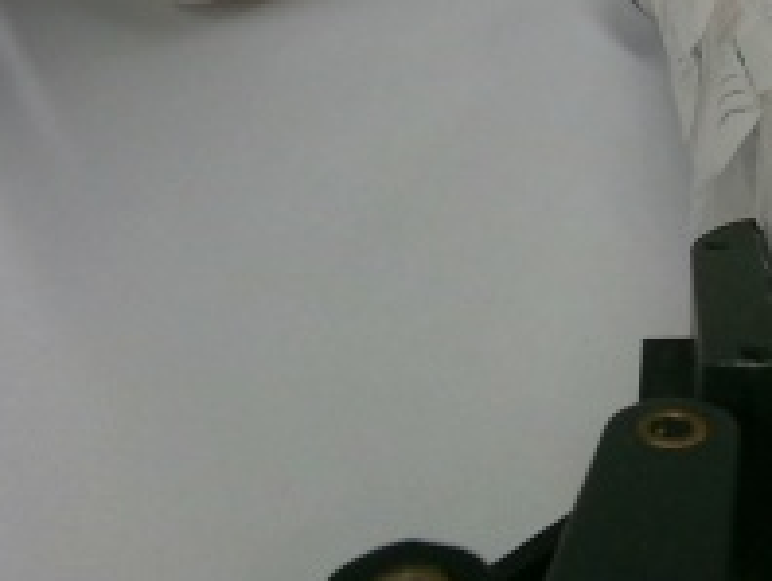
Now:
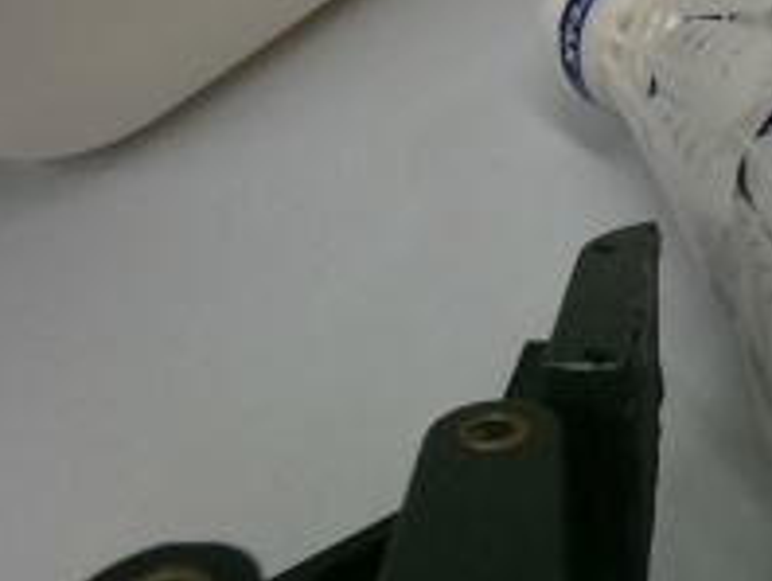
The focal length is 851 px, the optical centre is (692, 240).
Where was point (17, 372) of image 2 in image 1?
[138, 161]
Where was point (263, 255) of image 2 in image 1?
[347, 98]
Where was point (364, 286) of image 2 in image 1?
[426, 131]
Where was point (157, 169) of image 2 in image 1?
[268, 23]
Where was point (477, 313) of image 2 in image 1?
[516, 163]
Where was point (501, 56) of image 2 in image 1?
out of view
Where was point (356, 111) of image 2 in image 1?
out of view
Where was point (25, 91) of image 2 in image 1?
out of view
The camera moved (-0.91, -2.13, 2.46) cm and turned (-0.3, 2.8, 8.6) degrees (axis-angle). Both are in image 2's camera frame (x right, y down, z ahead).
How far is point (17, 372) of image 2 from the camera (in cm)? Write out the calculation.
Same point in image 1: (138, 161)
Lens distortion: too large to triangulate
Depth ≈ 14.1 cm
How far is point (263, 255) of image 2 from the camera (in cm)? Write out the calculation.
Same point in image 1: (347, 98)
Lens distortion: small
With the camera's turn undone = (347, 98) rotated by (0.3, -2.8, -8.6) degrees = (279, 148)
Shift in y = 148 - 255 = -107 px
Pixels from centre = 148 - 240 = -92 px
Depth = (focal length × move down - pixels from centre × move ahead) / shift = (851 × (-2.13) - (-92) × 2.46) / (-107) = (-1812.63 - (-226.32)) / (-107) = -1586.31 / (-107) = 14.8 cm
